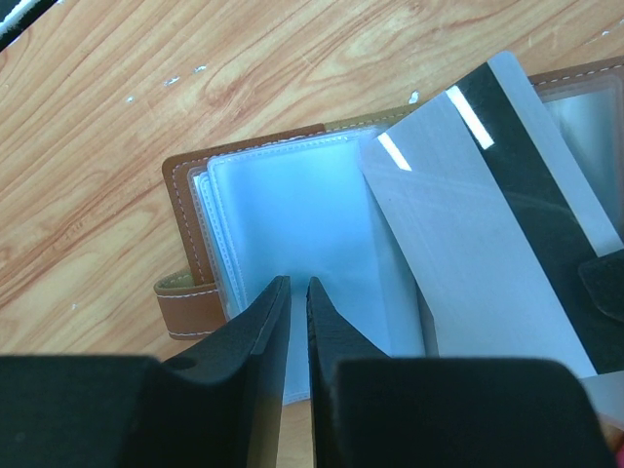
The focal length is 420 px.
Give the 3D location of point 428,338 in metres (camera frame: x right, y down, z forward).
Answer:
(0.044, 0.039, 0.157)

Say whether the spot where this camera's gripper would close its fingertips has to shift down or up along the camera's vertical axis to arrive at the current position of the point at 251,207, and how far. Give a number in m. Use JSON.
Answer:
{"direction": "up", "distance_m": 0.028}

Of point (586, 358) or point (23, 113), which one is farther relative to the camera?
point (23, 113)

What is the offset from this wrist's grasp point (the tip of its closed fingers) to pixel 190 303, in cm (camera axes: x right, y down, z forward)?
(-4.0, 0.8, 0.9)

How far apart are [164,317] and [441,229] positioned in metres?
0.107

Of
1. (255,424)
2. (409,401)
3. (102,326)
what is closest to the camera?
(409,401)

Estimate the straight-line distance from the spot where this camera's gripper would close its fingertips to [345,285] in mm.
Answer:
18

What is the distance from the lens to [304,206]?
0.145 metres

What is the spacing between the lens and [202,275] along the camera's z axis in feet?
0.517

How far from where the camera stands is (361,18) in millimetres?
140

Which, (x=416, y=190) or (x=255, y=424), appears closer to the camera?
(x=255, y=424)

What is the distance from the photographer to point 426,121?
0.124 meters

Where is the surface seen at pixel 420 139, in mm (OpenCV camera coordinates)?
(33, -28, 126)

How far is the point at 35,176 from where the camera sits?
0.507ft

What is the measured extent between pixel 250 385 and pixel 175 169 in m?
0.097

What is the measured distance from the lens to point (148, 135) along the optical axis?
15.0 centimetres

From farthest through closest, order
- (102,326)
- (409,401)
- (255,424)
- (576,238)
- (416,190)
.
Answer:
(102,326) → (416,190) → (576,238) → (255,424) → (409,401)

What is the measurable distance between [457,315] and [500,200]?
3.9cm

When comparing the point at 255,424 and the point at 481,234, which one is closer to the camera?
the point at 255,424

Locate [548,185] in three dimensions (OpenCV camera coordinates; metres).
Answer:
(0.061, -0.012, 0.107)

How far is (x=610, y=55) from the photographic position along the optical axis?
14.0cm

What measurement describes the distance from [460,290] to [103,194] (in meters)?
0.130

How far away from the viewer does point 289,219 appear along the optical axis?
0.479ft

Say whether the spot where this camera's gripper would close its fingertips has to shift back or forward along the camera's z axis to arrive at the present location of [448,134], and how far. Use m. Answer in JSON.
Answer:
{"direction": "back", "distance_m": 0.029}

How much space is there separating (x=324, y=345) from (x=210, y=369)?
25 millimetres

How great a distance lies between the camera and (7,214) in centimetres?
15.8

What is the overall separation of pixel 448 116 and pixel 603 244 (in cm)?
5.2
